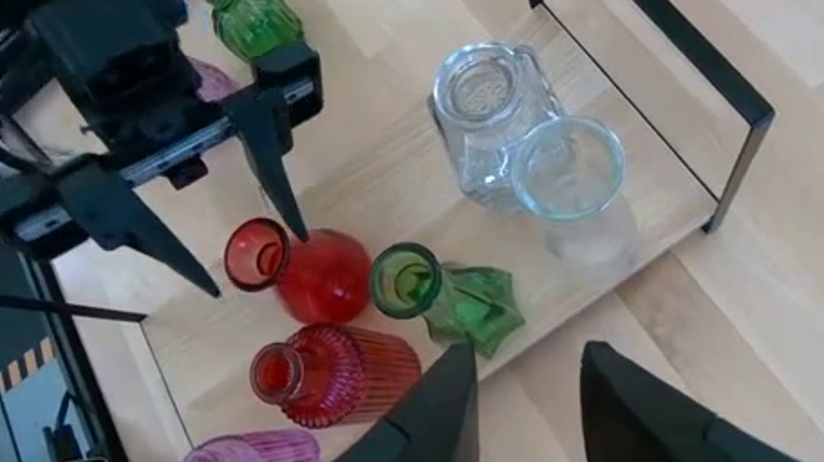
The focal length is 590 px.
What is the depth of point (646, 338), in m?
0.398
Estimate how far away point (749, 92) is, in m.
0.232
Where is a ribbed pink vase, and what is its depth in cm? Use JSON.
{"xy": [270, 459], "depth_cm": 35.6}
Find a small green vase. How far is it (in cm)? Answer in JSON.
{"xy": [257, 24], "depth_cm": 49.5}
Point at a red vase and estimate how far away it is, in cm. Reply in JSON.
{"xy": [338, 372], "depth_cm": 30.7}
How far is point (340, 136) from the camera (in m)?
0.500
